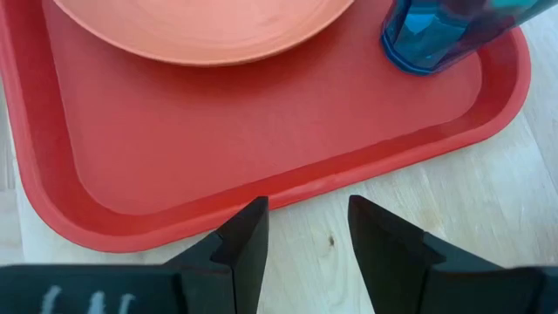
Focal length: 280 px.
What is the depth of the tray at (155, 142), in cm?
17.5
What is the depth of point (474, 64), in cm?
21.5
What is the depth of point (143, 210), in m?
0.184
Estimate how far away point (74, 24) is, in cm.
20.2
